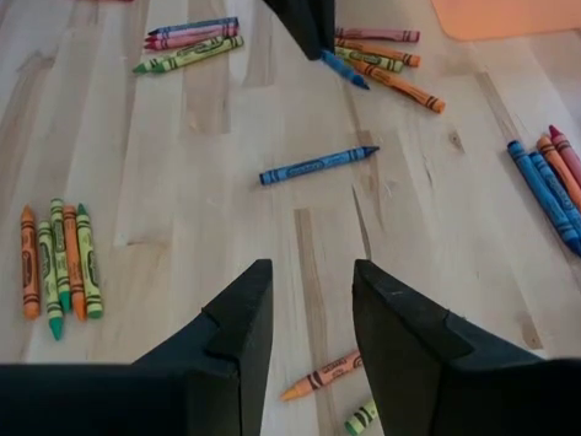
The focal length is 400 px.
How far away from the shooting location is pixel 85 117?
13.65 inches

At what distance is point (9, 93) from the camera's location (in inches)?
14.61

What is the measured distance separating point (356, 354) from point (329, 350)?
16 millimetres

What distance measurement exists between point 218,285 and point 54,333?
106 mm

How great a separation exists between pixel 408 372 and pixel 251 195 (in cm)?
22.9

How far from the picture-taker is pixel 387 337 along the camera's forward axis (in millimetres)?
81

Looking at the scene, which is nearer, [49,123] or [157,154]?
[157,154]

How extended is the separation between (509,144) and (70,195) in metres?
0.331

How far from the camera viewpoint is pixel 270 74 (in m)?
0.354

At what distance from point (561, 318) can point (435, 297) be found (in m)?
0.071

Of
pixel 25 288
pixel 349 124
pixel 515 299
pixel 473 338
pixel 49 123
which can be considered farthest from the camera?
pixel 49 123

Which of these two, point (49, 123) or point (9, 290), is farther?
point (49, 123)

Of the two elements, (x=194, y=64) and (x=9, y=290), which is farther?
(x=194, y=64)

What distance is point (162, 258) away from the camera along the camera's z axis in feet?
0.894

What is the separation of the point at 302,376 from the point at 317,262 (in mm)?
71

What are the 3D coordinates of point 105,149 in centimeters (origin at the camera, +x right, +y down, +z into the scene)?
(-15.3, -5.7, 32.7)

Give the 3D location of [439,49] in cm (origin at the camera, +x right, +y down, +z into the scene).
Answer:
(13.1, -14.9, 35.3)

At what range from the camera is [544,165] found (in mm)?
276

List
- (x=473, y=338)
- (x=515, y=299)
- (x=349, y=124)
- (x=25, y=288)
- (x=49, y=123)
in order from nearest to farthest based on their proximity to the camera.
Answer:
(x=473, y=338)
(x=515, y=299)
(x=25, y=288)
(x=349, y=124)
(x=49, y=123)

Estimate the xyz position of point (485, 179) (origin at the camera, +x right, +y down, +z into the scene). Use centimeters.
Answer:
(13.7, -2.7, 28.3)

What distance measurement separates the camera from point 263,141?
1.037 ft

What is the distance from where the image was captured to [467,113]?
12.37 inches

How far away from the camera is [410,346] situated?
7.2 cm
